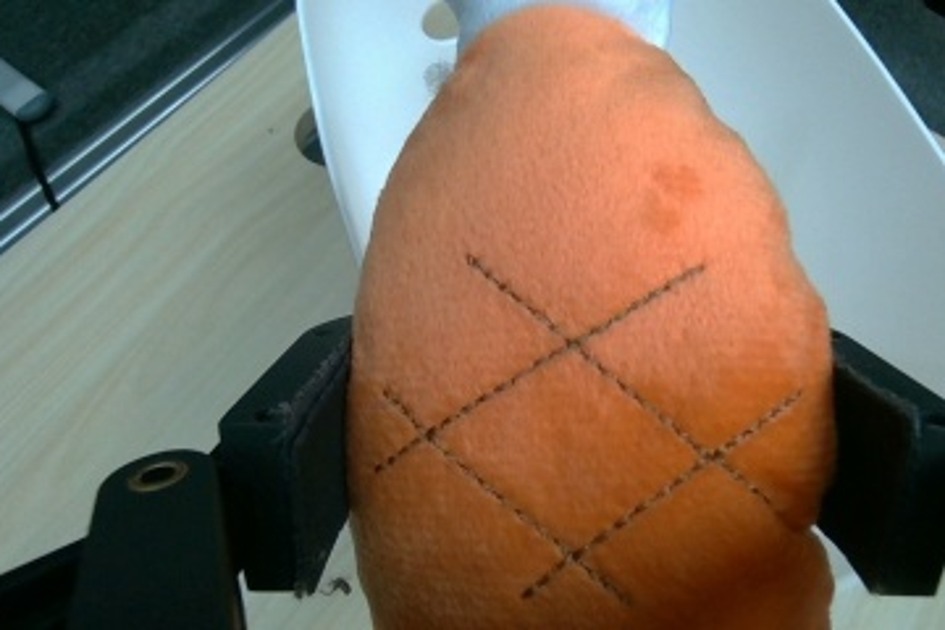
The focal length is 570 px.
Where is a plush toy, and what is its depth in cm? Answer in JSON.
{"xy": [578, 355], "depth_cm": 6.9}
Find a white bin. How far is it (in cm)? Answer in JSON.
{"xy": [920, 248], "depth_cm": 20.4}
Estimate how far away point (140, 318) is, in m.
0.300
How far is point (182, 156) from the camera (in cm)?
33.2
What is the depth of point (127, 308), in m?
0.301
